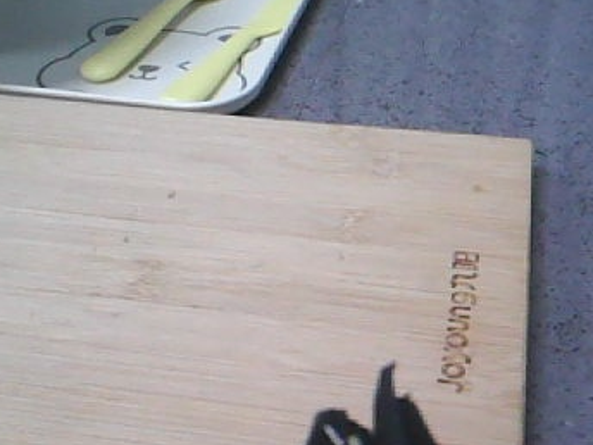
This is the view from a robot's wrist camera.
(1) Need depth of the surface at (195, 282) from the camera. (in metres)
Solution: 0.322 metres
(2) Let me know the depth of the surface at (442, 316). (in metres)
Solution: 0.300 metres
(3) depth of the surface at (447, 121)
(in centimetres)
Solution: 43.2 centimetres
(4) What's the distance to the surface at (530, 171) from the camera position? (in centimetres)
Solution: 36.5 centimetres
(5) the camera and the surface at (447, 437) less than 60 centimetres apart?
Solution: Yes
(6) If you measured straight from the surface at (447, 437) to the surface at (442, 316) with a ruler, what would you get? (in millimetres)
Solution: 52 millimetres
